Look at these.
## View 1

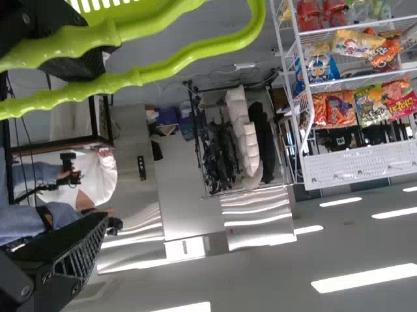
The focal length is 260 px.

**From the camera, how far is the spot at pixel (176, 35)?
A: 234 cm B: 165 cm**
A

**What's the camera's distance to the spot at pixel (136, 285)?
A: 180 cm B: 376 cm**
B

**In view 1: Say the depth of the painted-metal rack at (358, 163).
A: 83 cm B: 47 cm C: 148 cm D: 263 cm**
C

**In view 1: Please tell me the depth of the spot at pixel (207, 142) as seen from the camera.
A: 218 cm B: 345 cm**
B

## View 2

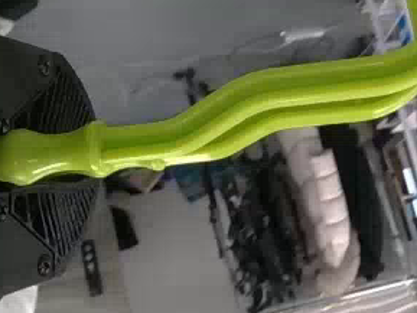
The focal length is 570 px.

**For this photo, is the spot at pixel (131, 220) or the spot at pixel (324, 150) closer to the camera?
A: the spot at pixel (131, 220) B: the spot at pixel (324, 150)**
B

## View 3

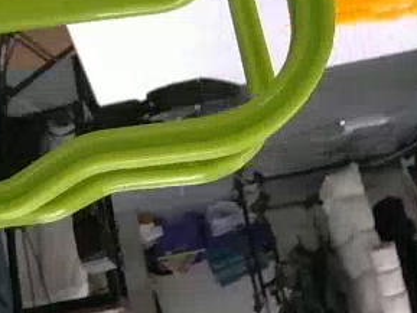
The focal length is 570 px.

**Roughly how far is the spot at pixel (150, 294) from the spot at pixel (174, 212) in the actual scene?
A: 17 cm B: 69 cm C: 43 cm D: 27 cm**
B

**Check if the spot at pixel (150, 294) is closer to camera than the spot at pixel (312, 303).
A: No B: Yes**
A

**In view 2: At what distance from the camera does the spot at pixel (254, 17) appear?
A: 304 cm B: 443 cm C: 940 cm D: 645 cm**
A

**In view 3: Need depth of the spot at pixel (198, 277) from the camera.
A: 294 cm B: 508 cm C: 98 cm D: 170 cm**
B

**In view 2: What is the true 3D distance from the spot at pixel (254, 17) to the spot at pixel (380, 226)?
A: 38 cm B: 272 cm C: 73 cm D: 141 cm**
D

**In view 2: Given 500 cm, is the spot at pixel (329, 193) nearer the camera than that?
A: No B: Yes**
B

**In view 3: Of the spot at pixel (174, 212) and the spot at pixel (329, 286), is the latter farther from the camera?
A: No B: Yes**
A

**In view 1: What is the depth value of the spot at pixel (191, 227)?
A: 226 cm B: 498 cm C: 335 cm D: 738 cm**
B

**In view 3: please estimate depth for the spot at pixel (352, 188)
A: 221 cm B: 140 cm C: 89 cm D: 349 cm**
D

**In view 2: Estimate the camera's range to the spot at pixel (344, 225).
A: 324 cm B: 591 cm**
A

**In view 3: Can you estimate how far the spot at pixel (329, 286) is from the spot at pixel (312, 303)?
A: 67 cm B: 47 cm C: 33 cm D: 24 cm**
D

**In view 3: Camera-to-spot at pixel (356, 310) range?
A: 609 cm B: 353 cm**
B

